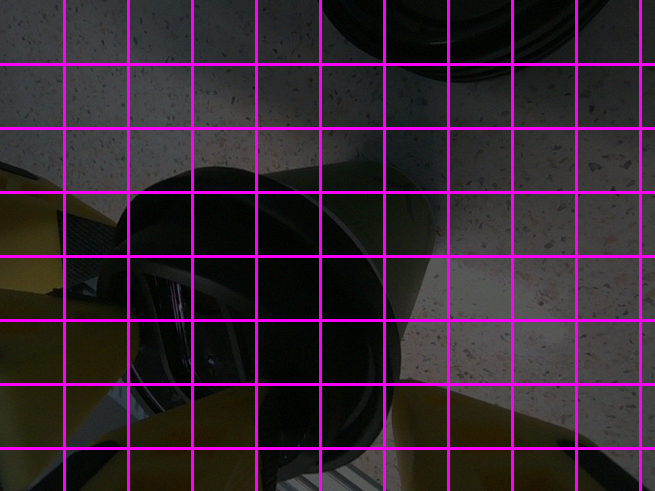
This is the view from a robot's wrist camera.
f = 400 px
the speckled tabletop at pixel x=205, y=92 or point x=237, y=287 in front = point x=237, y=287
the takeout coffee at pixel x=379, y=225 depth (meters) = 0.11
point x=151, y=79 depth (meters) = 0.23
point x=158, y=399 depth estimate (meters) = 0.11
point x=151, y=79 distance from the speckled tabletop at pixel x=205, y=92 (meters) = 0.04
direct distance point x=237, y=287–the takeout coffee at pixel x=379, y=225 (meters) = 0.05
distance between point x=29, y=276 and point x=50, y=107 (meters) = 0.21
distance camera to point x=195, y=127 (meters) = 0.23
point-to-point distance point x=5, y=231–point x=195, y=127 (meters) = 0.13
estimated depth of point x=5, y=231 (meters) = 0.12
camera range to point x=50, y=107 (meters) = 0.28
